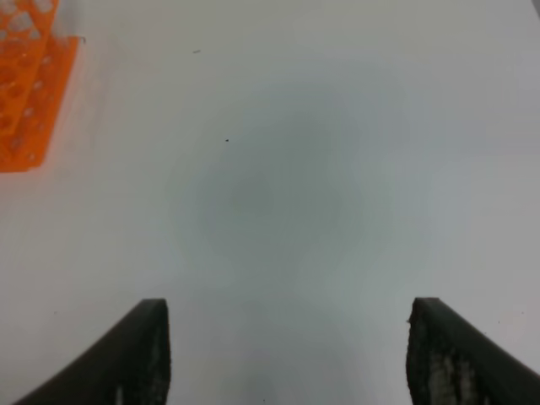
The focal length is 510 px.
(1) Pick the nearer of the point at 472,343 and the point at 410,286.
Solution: That's the point at 472,343.
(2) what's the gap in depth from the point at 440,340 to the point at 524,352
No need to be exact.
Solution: Close to 10 inches.
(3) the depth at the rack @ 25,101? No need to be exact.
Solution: Looks like 17 inches.
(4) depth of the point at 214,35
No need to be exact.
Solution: Looks like 21 inches.
